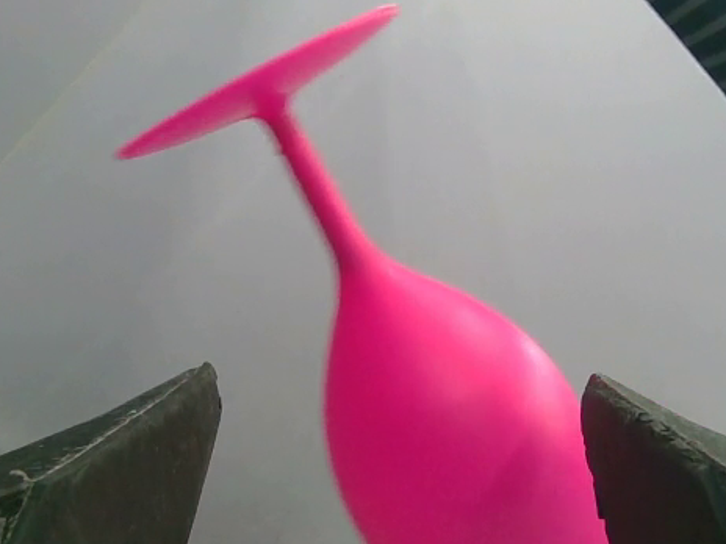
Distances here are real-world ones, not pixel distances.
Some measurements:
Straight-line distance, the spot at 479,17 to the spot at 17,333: 700 mm.
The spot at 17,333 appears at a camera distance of 829 mm.
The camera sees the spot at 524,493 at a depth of 151 mm.
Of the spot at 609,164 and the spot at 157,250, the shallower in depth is the spot at 609,164.
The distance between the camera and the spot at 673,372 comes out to 700 mm.
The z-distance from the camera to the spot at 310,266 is 750 mm.
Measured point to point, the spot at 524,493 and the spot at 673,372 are 644 mm apart.
